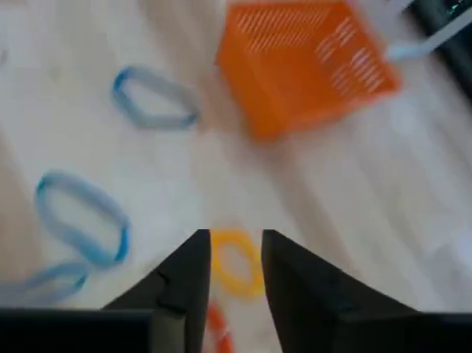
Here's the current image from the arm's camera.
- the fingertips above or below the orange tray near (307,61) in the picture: Below
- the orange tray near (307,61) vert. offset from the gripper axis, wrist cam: 5.6 centimeters up
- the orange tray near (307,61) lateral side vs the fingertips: Right
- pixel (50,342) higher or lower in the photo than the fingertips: Lower
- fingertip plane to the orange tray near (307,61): 28.4 centimeters
